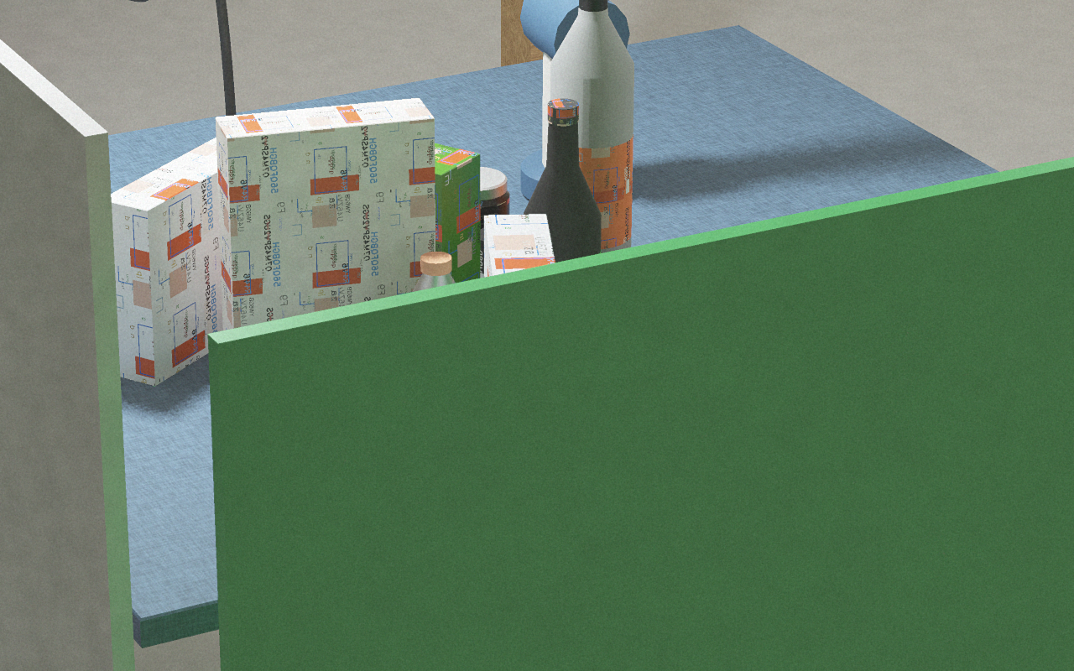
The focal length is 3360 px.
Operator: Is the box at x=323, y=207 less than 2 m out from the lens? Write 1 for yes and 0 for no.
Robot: 0
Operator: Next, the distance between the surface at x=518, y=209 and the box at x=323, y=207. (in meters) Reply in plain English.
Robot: The real-world distance between the surface at x=518, y=209 and the box at x=323, y=207 is approximately 0.55 m.
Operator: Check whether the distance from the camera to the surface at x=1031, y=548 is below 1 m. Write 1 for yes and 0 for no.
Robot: 0
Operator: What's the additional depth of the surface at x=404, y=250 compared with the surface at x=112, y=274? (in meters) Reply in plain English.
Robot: The surface at x=404, y=250 is farther from the camera than the surface at x=112, y=274 by 0.53 m.
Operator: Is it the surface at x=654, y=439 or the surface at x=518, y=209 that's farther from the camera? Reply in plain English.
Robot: Comparing how far the surface at x=654, y=439 and the surface at x=518, y=209 are from the camera, the farther is the surface at x=518, y=209.
